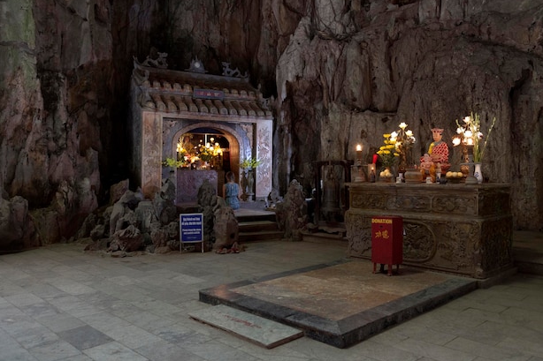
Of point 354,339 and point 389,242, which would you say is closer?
point 354,339

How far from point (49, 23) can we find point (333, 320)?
12533mm

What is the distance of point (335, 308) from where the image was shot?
496 cm

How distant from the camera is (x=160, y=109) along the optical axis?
1547 centimetres

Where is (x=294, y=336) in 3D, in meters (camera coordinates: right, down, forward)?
(0.23, 1.59, 4.35)

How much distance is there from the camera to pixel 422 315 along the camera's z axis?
16.9 ft

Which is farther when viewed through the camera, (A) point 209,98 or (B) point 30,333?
(A) point 209,98

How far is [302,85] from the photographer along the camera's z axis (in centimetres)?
1683

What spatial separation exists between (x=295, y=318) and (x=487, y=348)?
6.21 ft

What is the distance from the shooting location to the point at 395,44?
46.6 feet

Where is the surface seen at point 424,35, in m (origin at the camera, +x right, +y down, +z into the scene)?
(4.80, -4.56, 13.44)

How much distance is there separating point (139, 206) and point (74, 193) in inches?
106

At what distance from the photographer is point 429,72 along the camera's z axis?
12.9 metres

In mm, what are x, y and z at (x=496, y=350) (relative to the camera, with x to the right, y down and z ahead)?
(2119, 1607, 4032)

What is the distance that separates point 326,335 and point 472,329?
1.67 metres

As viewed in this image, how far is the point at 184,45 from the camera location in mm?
20703

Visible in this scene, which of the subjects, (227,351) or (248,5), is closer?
(227,351)

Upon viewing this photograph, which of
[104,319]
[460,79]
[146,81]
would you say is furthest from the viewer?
[146,81]

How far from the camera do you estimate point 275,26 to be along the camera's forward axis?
63.9 feet

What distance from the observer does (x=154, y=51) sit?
20043mm

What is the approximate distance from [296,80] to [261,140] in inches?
113

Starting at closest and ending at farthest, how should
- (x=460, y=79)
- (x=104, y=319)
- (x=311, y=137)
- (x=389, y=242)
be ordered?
(x=104, y=319), (x=389, y=242), (x=460, y=79), (x=311, y=137)

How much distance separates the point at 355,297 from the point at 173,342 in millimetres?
2364
